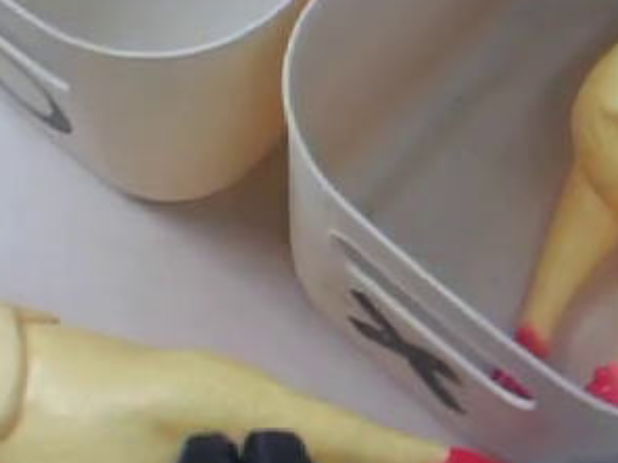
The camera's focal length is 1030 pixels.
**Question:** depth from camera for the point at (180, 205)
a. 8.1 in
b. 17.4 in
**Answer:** b. 17.4 in

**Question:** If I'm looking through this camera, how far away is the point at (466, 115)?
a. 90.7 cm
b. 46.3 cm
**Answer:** b. 46.3 cm

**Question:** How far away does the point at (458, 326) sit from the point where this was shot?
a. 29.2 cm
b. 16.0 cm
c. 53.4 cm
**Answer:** a. 29.2 cm

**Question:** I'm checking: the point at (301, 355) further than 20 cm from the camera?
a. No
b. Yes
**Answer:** b. Yes

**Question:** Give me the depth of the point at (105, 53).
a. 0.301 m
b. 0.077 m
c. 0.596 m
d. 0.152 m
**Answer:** a. 0.301 m

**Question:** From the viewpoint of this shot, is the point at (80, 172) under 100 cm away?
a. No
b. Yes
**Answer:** b. Yes

